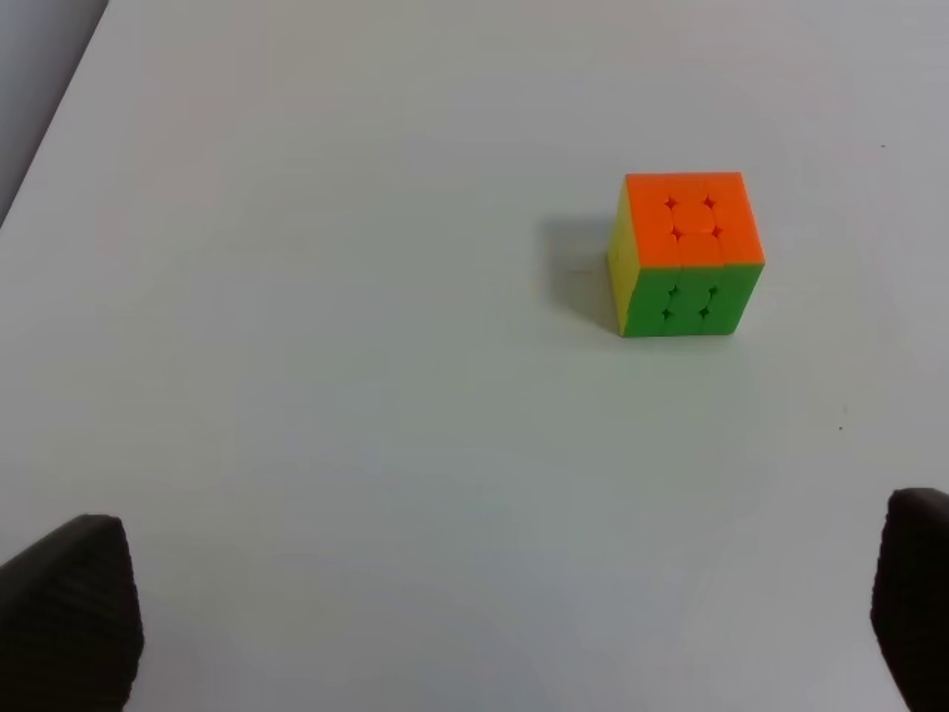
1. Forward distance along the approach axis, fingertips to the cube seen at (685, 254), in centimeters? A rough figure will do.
Estimated 28 cm.
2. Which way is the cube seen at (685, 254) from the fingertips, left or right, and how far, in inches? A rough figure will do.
I'd say 4 in right.
